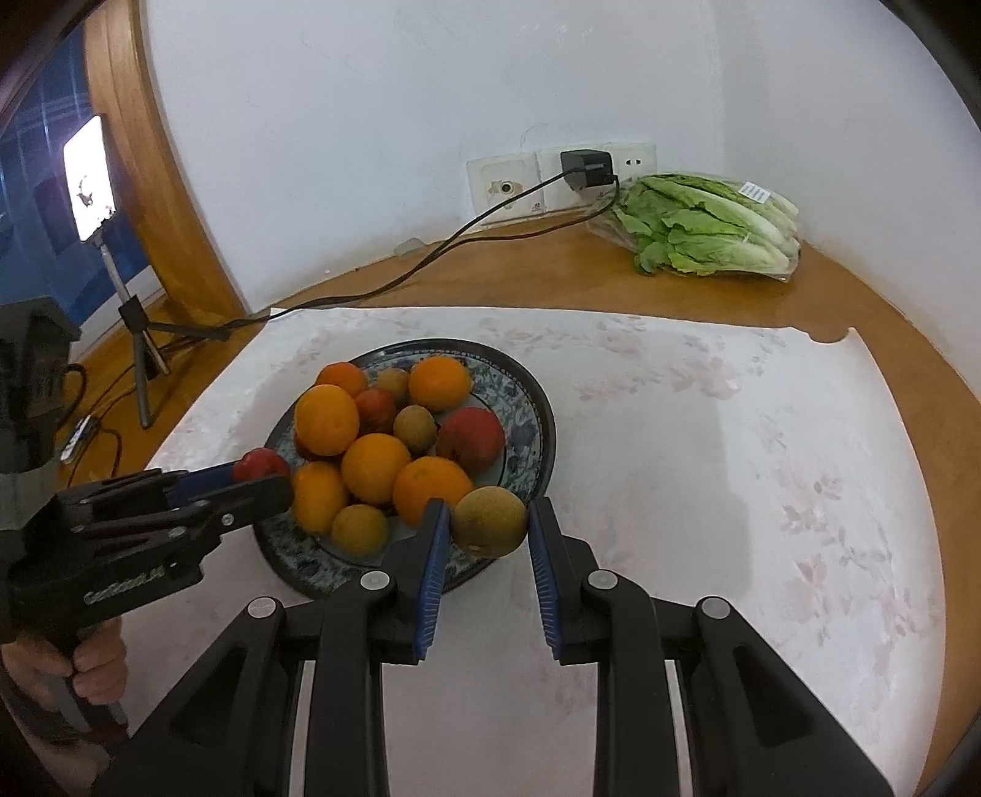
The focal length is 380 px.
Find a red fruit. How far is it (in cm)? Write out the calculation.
Position in the image: (471, 435)
Edge pixels: (444, 422), (500, 454)
Size in the image = sqrt((500 - 444)^2 + (454 - 422)^2) = 64 px
Actual size ≈ 3.0 cm
Distance = focal length * actual size / size in the image = 380 * 3.0 / 64 = 17.8 cm
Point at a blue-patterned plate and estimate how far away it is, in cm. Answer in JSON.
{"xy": [308, 563], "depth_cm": 16.0}
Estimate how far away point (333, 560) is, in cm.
16.3
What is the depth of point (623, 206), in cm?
32.6
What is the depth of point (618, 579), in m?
0.077
